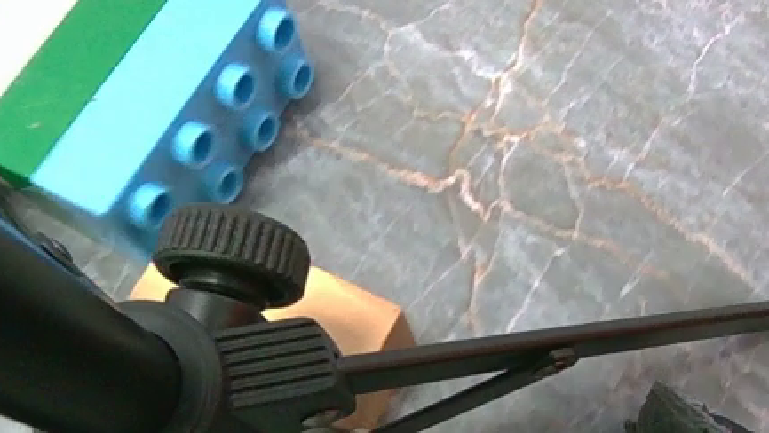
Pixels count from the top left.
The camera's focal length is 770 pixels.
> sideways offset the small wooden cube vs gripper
left 0.010 m
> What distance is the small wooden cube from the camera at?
0.138 m
